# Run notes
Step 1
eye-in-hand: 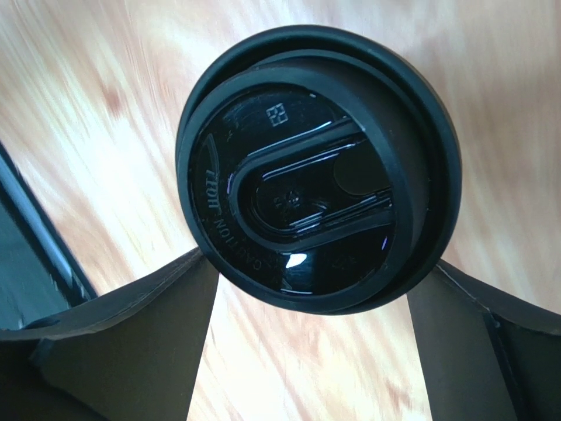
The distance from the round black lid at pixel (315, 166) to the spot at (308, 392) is two hundred twenty millimetres.
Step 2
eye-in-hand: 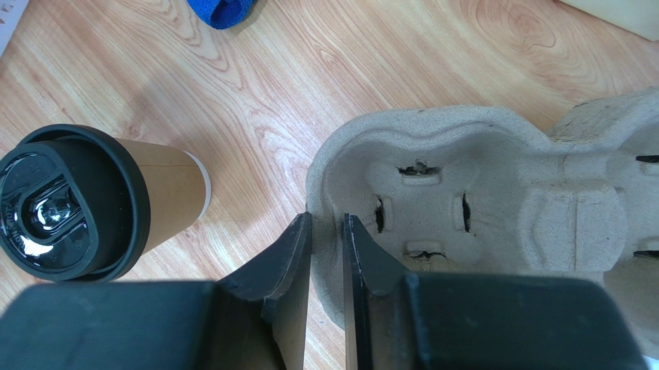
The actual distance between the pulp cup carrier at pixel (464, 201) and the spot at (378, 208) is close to forty-six millimetres.
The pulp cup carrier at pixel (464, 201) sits one hundred seventy-eight millimetres from the camera.
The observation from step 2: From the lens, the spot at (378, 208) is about one hundred eighty-eight millimetres away.
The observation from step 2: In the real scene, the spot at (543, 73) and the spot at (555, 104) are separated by twenty millimetres, point to point.
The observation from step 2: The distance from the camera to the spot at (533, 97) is two hundred five millimetres.
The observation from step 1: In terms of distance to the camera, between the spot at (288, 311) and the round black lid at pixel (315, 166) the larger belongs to the spot at (288, 311).
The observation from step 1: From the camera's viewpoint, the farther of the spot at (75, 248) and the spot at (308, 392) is the spot at (75, 248).
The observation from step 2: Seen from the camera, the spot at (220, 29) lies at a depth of two hundred twenty-seven millimetres.
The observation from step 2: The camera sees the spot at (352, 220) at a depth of one hundred thirty-one millimetres.
